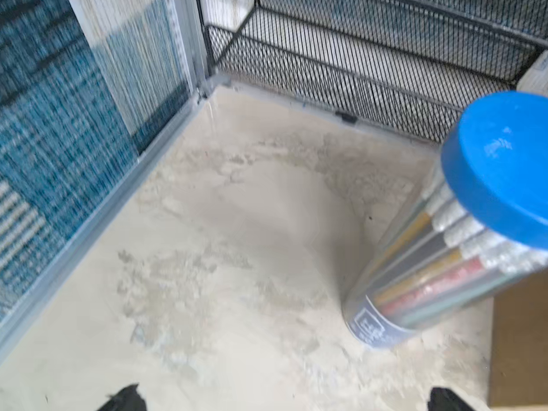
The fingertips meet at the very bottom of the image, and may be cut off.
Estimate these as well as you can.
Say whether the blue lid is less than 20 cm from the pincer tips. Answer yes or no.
Yes

